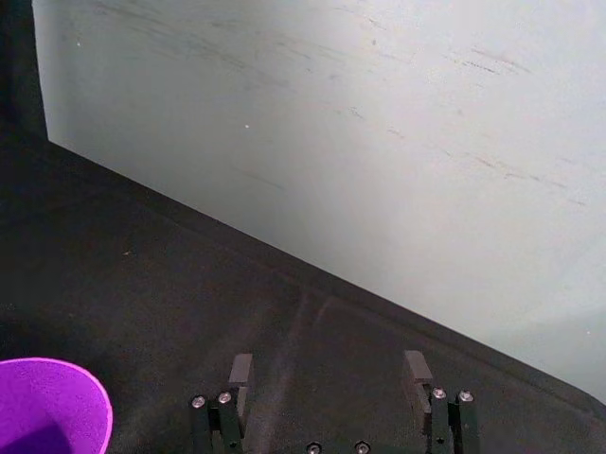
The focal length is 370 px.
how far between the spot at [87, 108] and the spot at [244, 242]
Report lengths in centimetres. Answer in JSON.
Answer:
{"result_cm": 62.6}
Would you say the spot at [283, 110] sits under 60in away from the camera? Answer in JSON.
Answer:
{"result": true}
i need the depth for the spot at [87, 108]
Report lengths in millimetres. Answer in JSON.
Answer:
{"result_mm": 809}
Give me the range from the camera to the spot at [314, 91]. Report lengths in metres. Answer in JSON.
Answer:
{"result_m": 0.640}
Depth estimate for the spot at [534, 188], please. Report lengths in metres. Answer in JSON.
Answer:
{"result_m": 0.585}
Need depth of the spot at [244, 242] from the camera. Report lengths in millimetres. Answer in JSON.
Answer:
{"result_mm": 422}
